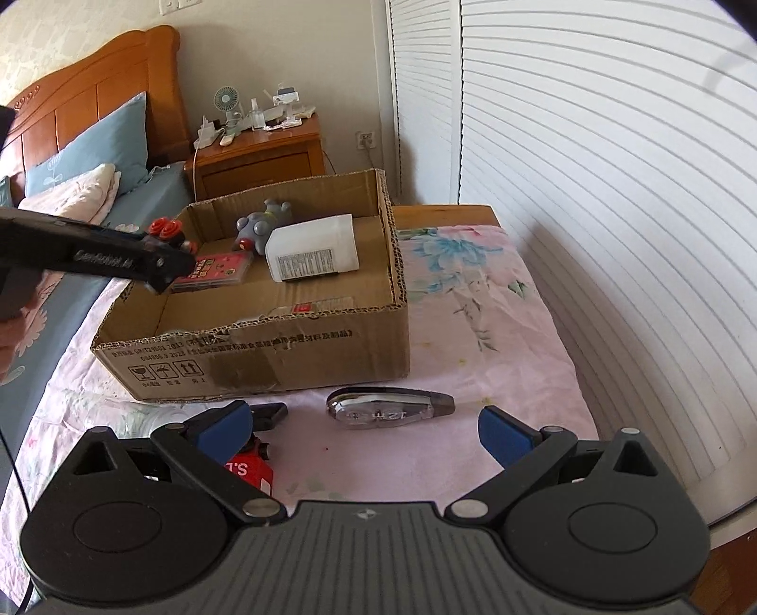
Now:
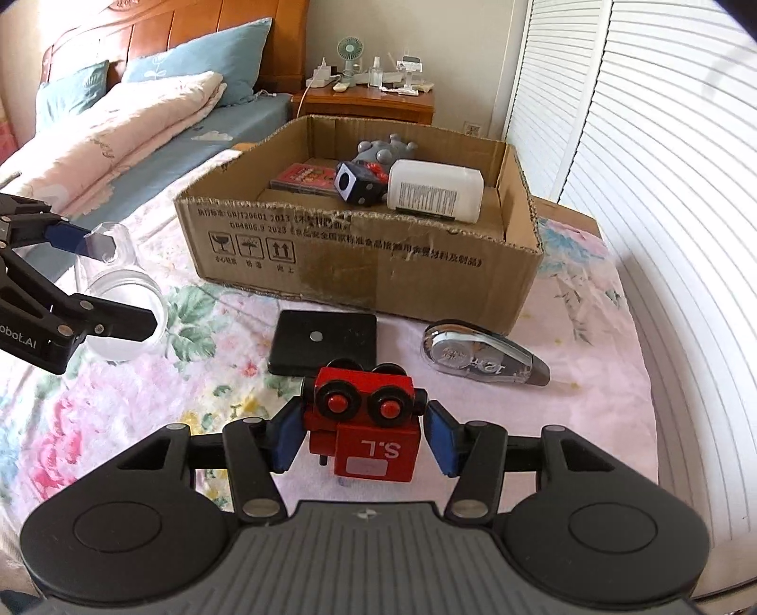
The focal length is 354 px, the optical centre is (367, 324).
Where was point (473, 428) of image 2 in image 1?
on the gripper
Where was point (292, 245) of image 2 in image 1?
[194, 362]
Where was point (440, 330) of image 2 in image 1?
[336, 400]
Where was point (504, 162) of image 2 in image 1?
[378, 189]
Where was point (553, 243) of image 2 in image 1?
[446, 253]
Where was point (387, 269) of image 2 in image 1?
[277, 359]
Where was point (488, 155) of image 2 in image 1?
[362, 188]
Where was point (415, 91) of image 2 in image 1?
[298, 120]
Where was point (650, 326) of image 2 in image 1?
[575, 289]
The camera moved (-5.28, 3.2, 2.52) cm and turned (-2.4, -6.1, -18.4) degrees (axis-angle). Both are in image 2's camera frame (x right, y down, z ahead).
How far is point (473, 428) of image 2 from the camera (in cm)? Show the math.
Same point in image 1: it moves with the camera, so can't triangulate
Estimated depth ~ 9.5 cm
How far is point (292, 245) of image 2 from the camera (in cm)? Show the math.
Same point in image 1: (194, 362)
Lens distortion: too large to triangulate
Estimated depth ~ 22.3 cm
